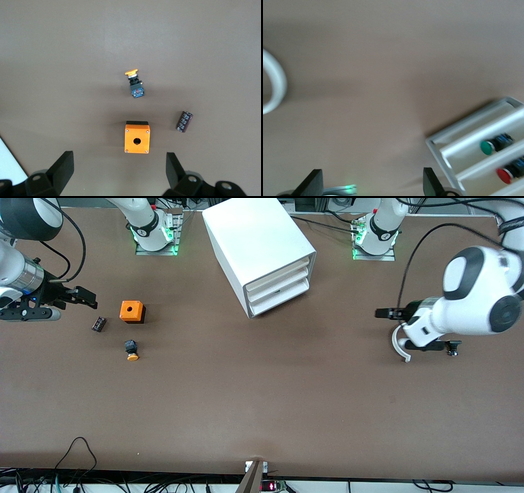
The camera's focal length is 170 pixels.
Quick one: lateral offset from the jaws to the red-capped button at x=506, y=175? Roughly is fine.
right 12 inches
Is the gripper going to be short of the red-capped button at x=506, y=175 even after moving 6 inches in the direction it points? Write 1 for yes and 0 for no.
1
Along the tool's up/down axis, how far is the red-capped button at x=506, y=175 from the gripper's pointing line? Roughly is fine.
down 5 inches
